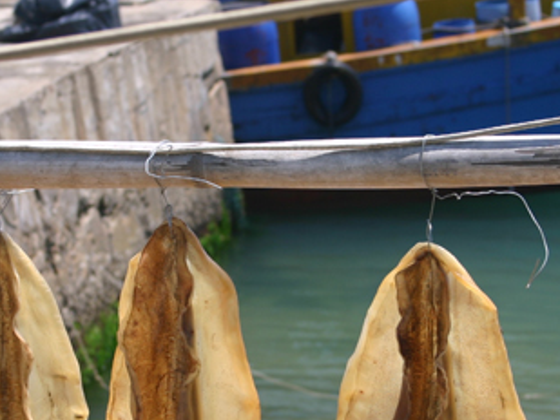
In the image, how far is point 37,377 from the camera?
2.07 metres

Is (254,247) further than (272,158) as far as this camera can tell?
Yes

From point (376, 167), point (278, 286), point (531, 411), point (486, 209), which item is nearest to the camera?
point (376, 167)

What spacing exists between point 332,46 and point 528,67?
2140 mm

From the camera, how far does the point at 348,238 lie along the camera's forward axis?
1031 cm

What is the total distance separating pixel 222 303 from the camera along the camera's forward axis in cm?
194

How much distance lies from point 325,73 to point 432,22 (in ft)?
6.58

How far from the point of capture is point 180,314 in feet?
6.31

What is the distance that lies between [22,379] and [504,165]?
0.94 metres

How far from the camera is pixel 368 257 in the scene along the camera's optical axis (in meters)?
9.83

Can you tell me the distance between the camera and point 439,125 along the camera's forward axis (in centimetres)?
1053

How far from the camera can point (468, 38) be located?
1028cm

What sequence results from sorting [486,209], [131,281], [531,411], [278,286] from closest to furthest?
[131,281], [531,411], [278,286], [486,209]

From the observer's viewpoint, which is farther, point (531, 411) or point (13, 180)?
point (531, 411)

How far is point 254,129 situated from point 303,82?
722 mm

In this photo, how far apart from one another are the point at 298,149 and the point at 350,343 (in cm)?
655

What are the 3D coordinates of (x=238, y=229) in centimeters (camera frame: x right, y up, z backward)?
(-39, -18, -1058)

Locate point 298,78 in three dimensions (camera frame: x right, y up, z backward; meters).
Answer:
(0.16, 1.19, -10.47)

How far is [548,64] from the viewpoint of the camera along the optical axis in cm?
1052

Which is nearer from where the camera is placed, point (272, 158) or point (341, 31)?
point (272, 158)

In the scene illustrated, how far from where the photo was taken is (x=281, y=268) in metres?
9.61

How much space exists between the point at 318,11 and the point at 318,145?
241 millimetres

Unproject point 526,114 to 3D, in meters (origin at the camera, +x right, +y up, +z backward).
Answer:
(2.23, 0.86, -10.50)
